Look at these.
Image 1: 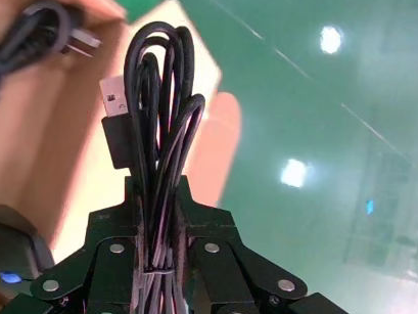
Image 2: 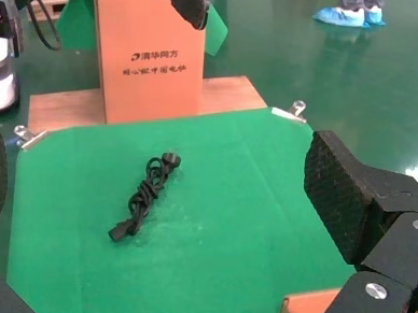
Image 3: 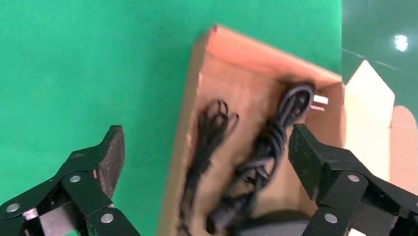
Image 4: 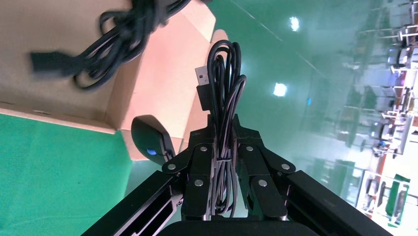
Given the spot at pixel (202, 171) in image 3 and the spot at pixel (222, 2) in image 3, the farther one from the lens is the spot at pixel (222, 2) in image 3.
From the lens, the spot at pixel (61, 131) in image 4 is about 32.3 cm away.
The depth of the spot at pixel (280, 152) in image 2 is 92.9 cm.
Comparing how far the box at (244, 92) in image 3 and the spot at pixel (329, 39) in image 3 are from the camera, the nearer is the box at (244, 92) in image 3.
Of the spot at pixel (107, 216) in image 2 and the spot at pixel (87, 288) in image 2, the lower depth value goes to the spot at pixel (87, 288) in image 2.
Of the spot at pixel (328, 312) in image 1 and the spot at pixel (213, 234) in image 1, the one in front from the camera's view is the spot at pixel (328, 312) in image 1.
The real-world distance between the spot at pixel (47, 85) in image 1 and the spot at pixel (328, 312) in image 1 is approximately 31.5 cm.
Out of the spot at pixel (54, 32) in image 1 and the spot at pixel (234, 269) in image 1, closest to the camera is the spot at pixel (234, 269) in image 1.
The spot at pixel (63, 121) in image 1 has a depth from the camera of 34.8 cm.
